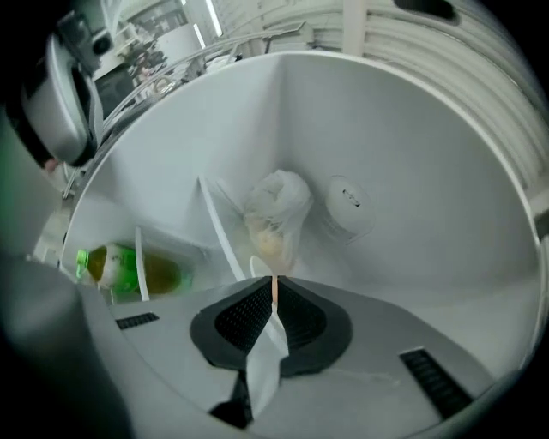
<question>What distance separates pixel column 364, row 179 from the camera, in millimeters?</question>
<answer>157 millimeters</answer>
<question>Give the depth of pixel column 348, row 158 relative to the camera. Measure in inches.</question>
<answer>6 inches</answer>
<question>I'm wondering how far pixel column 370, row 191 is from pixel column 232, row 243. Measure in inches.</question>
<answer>18 inches</answer>
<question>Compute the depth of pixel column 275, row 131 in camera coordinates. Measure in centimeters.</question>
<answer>25 centimeters</answer>
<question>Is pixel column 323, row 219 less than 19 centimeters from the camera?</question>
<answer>no</answer>
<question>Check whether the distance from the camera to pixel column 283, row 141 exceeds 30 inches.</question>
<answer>no</answer>
